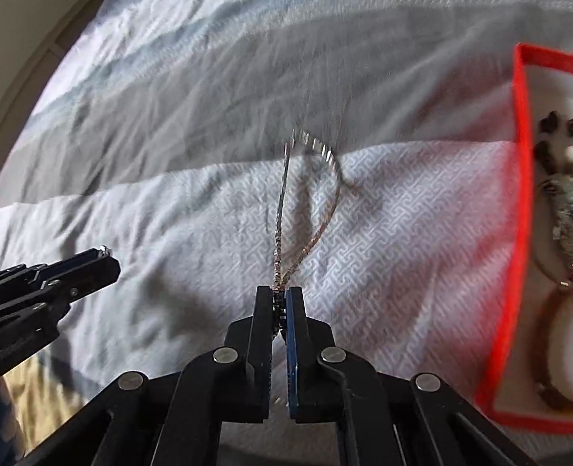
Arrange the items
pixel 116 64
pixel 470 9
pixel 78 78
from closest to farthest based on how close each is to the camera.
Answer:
pixel 470 9 → pixel 116 64 → pixel 78 78

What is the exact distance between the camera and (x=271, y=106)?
212 mm

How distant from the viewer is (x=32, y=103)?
961 millimetres

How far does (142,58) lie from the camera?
1.149 feet

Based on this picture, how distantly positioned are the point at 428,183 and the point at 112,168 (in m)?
0.288

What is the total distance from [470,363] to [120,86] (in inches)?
18.55

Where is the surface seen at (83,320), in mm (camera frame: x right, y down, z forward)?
(-182, 81, 222)

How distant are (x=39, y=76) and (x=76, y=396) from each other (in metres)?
1.545

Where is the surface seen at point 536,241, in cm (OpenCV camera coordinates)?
(12.9, 0.6, 11.8)

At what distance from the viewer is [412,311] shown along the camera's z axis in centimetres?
13.8

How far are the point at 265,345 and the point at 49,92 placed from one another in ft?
2.836

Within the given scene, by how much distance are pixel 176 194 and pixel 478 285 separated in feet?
0.680

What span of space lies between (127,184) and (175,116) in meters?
0.077

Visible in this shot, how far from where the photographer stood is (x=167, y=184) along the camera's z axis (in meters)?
0.226

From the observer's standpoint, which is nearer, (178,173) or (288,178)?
(288,178)

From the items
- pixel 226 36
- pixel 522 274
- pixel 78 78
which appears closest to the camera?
pixel 522 274

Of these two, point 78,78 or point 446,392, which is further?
point 78,78

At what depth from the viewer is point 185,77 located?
27.5cm

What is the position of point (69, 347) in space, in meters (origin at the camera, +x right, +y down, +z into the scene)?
(-0.204, 0.112, 0.221)

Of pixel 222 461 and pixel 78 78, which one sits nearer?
pixel 222 461

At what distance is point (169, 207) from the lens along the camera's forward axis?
21.7 centimetres

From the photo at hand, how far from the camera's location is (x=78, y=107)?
14.92 inches

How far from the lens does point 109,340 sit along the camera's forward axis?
0.202 meters
